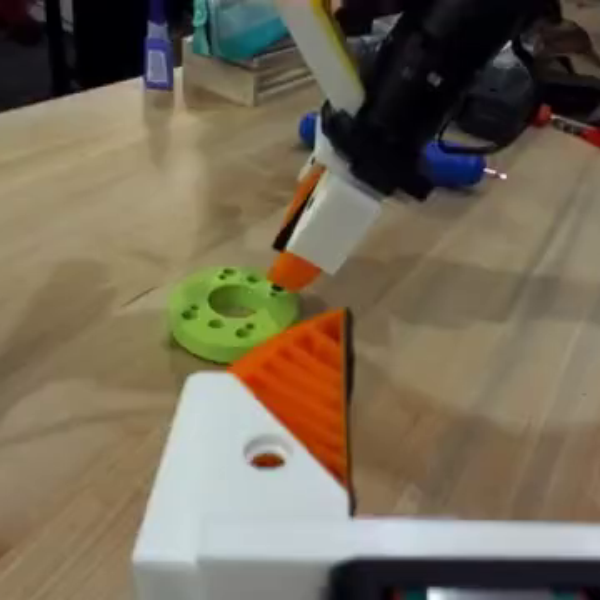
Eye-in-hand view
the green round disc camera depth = 428 millimetres
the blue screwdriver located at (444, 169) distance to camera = 636 millimetres
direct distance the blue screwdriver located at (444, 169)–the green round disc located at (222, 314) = 320 millimetres
